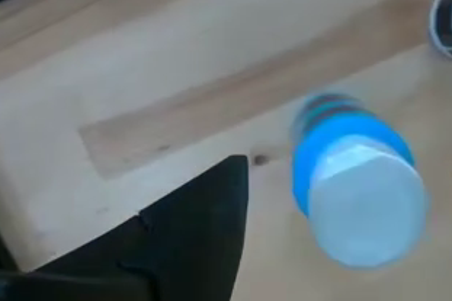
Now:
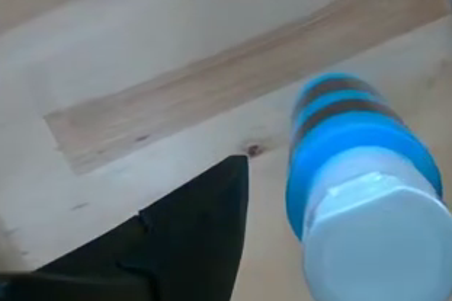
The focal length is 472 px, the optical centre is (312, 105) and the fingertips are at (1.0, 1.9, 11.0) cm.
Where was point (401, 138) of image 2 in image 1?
[386, 133]
